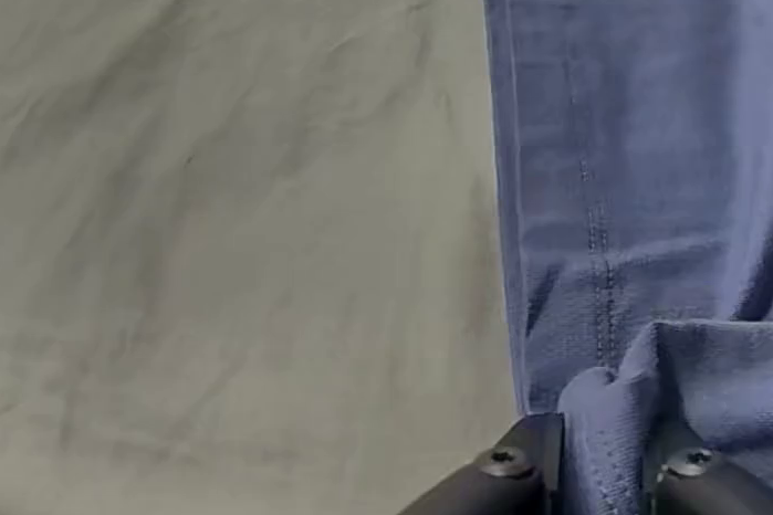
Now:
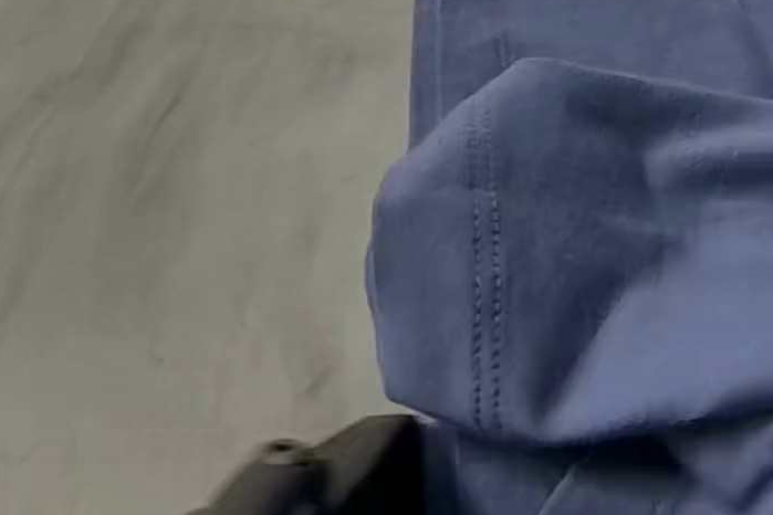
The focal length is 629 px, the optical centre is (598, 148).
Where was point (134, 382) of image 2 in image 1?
[307, 4]
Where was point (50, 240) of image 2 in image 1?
out of view
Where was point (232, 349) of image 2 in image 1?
out of view
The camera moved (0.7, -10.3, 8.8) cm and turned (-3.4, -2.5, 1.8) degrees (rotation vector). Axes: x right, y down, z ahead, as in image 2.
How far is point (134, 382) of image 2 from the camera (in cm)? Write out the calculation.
In image 1: (307, 4)
Lens distortion: too large to triangulate
Depth by eye ≈ 10.0 cm
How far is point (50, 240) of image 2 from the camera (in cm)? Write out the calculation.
In image 1: out of view, so can't triangulate
Depth by eye ≈ 11.4 cm
